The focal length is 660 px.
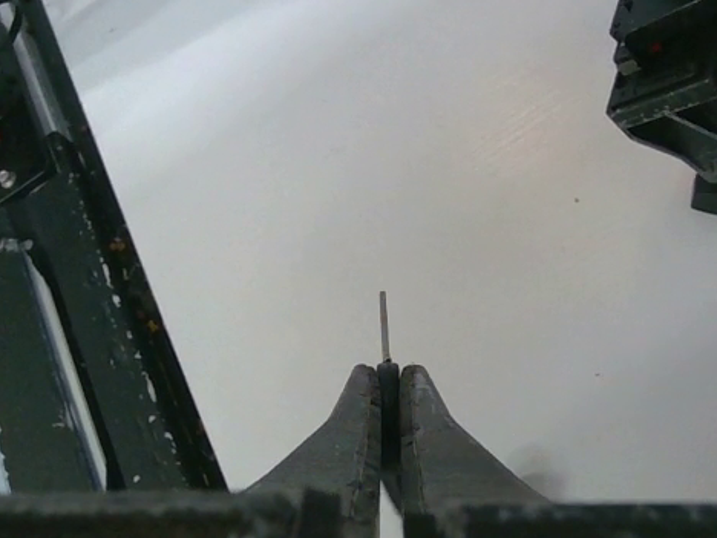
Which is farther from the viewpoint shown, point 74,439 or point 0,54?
point 0,54

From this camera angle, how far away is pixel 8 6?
2.079ft

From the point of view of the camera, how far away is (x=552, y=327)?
37.6cm

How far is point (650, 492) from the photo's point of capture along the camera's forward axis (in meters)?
0.329

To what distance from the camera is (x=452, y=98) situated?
17.83 inches

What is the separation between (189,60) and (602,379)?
401 millimetres

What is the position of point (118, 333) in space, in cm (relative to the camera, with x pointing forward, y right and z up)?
(46.8, -16.7, -4.6)

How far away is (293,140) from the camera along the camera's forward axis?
1.586 ft

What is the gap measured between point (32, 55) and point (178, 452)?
395 mm

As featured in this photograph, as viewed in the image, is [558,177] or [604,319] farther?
[558,177]

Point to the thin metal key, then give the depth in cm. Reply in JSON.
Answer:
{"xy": [385, 330], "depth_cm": 40.1}

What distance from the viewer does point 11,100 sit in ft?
1.884

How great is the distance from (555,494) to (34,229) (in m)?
0.431

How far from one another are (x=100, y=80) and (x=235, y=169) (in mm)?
172

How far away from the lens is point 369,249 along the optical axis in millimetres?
432

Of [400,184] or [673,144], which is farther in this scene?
[400,184]

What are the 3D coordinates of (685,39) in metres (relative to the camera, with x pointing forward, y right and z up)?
(0.259, 0.130, 0.091)

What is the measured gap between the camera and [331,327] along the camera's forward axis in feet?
1.381
